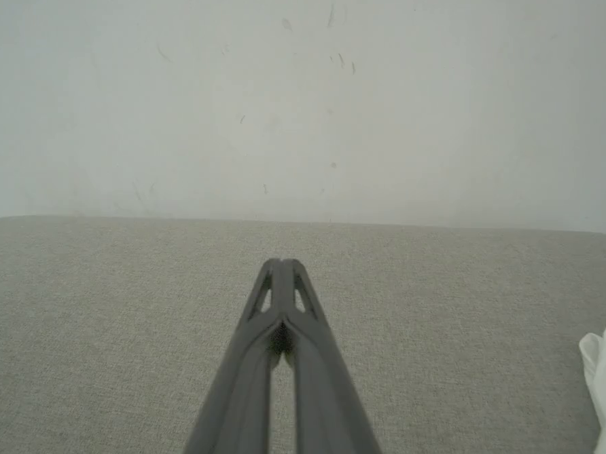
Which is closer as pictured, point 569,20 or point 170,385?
point 170,385

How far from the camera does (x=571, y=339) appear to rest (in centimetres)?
28.4

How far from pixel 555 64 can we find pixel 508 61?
0.211ft

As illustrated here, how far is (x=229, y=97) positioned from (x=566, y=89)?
50.4cm

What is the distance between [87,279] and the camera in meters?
0.358

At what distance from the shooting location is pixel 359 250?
0.404 m

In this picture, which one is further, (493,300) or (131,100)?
(131,100)

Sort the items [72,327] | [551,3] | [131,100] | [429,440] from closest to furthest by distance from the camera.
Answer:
[429,440], [72,327], [551,3], [131,100]

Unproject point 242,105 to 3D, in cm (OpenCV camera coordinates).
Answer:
(-10.1, -20.1, 55.0)

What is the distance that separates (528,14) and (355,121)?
0.860ft

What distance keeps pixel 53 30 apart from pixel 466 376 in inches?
28.85

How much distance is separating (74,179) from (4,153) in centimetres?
15.7

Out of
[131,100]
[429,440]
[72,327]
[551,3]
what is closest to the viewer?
[429,440]

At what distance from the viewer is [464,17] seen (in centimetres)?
45.4

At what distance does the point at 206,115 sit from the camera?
1.854 ft

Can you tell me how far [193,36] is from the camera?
50.0cm

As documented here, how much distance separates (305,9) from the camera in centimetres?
46.7

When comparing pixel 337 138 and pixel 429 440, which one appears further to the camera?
pixel 337 138

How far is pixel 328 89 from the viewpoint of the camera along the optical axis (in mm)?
523

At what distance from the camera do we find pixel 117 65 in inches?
21.05

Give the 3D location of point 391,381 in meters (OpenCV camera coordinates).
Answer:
(0.064, 0.112, 0.246)

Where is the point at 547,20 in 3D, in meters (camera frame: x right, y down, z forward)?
(0.325, -0.274, 0.445)

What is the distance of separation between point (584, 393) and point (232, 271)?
0.311 m
